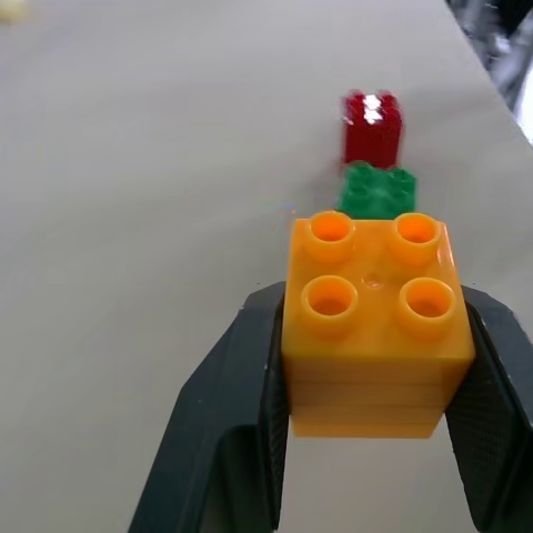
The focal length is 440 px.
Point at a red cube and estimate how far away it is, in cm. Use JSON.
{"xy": [371, 116], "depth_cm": 22.5}
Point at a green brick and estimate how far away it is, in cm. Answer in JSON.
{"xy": [376, 194], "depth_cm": 20.8}
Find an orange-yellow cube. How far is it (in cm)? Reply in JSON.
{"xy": [379, 347], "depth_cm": 7.2}
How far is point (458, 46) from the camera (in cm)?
38.7
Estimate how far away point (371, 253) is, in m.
0.085
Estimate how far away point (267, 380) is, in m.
0.064
